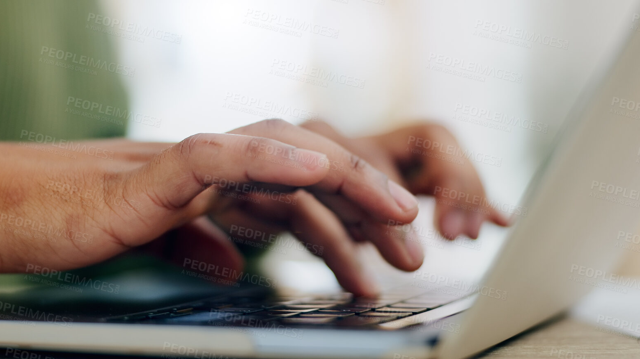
Along the viewing direction, how far away is the laptop keyboard?
~19.6 centimeters

